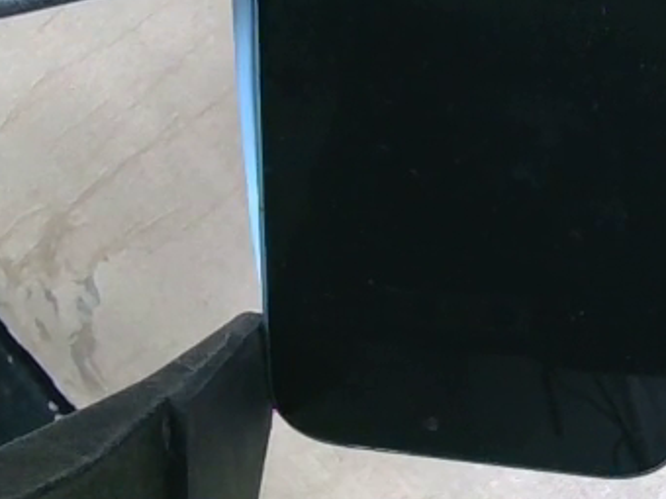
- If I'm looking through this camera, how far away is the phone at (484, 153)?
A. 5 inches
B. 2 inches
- A.
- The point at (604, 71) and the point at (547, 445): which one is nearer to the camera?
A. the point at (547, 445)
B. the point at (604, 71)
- B.
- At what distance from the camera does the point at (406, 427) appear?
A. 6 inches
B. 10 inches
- A.
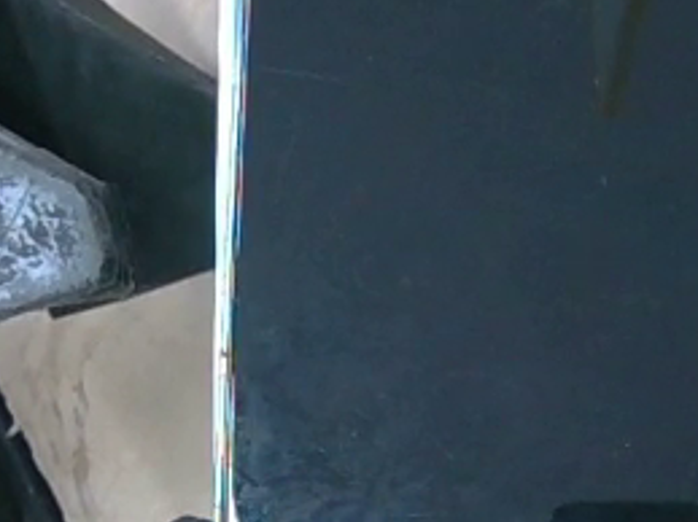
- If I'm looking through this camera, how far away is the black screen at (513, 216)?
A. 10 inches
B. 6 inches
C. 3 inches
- B.
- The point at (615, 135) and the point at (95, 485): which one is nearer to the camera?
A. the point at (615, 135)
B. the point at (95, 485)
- A.
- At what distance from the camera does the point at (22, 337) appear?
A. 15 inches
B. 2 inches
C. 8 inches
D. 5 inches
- A.
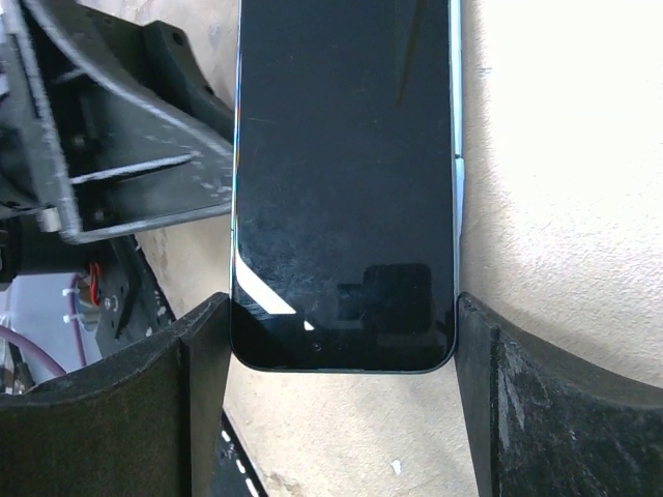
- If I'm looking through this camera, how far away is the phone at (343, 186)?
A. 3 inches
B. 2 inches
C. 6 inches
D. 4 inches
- C.
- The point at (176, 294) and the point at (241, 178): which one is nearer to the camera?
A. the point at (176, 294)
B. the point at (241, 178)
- B.
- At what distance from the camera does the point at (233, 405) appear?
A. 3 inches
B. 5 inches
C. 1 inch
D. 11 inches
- D.
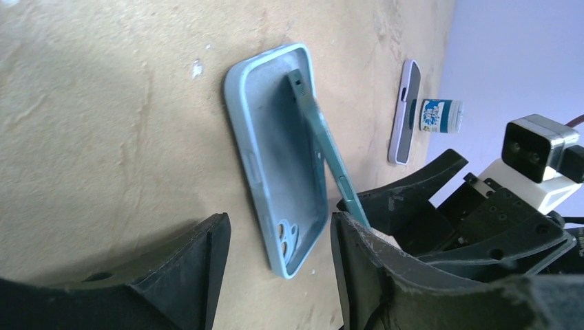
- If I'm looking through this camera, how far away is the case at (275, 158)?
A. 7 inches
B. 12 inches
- A.
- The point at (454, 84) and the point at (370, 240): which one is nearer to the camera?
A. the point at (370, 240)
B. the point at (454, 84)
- A.
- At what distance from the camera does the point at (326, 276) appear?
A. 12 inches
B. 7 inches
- A.
